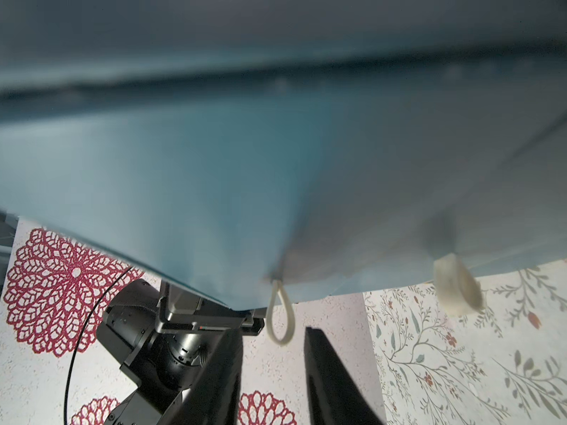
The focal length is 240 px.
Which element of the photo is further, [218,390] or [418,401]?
[418,401]

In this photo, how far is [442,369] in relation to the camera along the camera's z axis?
30.2 centimetres

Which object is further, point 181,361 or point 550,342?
point 181,361

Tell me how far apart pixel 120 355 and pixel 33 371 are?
0.560m

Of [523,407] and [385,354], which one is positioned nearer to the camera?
[523,407]

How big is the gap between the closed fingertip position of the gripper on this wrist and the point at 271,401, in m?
0.605

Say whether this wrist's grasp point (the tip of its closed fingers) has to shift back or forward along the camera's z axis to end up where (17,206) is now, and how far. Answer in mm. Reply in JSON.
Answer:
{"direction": "back", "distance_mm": 52}

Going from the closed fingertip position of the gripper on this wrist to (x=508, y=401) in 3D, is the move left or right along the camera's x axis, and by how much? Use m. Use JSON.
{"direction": "right", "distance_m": 0.199}

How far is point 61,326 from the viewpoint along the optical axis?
591 millimetres

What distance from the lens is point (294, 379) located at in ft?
1.928

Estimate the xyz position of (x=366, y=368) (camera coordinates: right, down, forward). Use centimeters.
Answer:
(20.1, 35.4, 59.7)

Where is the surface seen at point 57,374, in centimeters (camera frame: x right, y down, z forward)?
(-55.7, 37.0, 56.2)

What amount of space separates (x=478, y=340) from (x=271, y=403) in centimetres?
50.1

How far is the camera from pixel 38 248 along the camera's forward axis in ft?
2.106

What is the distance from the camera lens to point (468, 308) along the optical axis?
0.304ft

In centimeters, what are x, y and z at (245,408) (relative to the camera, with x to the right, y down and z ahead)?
(-9.2, 43.3, 56.5)

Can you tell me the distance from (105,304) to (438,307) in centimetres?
73.9

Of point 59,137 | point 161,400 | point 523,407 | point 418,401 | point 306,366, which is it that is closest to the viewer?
point 59,137

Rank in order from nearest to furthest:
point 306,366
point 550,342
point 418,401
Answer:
point 306,366 → point 550,342 → point 418,401

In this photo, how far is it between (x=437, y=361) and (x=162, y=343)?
13.15 inches

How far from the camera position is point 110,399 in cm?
55.6

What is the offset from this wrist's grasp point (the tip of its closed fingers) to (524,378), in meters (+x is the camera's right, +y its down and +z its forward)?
(0.196, 0.075, 0.106)

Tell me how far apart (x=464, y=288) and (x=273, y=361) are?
60.0 cm

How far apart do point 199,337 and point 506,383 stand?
28.0 cm

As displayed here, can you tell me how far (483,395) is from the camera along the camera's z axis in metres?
0.244

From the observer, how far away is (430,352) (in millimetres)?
322

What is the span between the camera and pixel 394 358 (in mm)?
427
